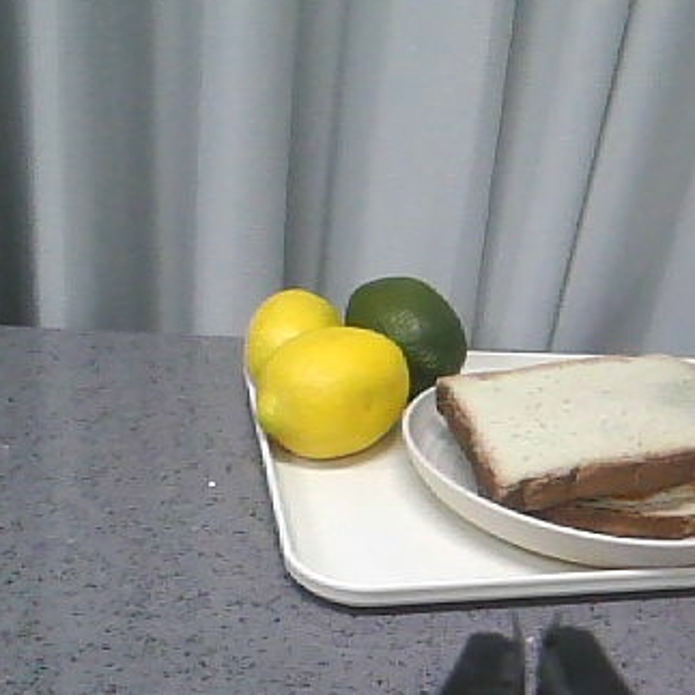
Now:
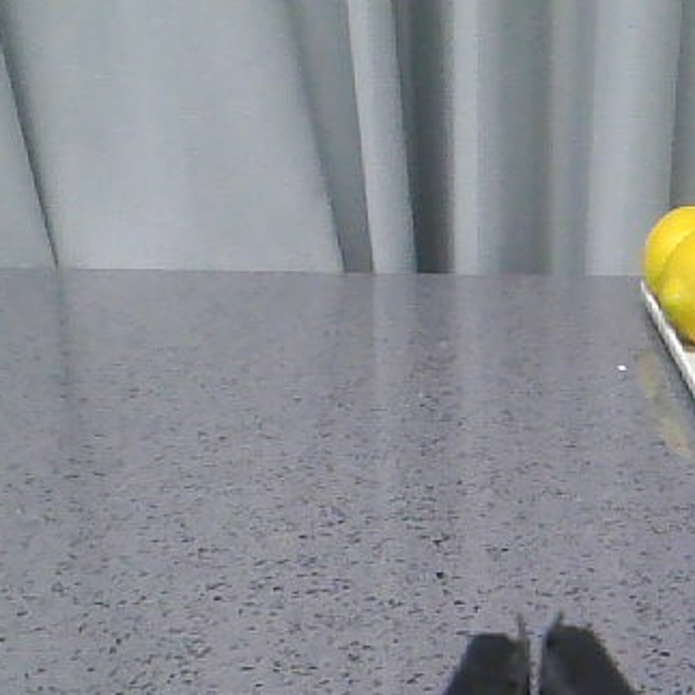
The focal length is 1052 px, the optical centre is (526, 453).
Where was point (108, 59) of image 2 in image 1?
out of view
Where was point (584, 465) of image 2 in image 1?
[150, 643]
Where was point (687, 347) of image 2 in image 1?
[284, 460]
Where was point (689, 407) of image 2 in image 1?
[277, 550]
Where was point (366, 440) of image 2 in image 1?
out of view
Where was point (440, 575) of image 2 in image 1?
out of view
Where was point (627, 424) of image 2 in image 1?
[206, 575]
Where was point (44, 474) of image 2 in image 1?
out of view
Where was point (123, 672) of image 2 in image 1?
out of view
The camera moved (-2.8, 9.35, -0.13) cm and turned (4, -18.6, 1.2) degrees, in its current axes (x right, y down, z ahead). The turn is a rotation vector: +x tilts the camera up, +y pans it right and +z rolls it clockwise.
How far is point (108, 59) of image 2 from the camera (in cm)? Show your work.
Match in image 1: out of view, so can't triangulate
Depth by eye ~ 65.8 cm
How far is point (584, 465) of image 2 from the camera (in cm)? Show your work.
Match in image 1: (150, 643)
Lens distortion: small
Without the rotation = (150, 643) rotated by (-4, 18.6, -1.2) degrees = (508, 711)
Disparity in y = 711 - 465 = 246 px
Pixels from centre = 711 - 453 = 258 px
Depth = (focal length * move down - pixels from centre * move ahead) / disparity = (1052 * 9.35 - 258 * (-0.13)) / 246 = (9836.2 - (-33.54)) / 246 = 9869.74 / 246 = 40.1 cm
